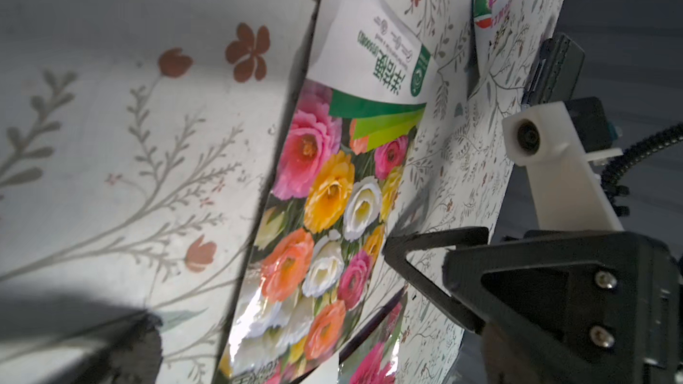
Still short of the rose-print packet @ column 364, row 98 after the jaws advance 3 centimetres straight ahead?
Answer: Yes.
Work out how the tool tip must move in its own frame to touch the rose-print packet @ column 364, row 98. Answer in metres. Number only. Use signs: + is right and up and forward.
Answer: 0.023, 0.041, 0.083
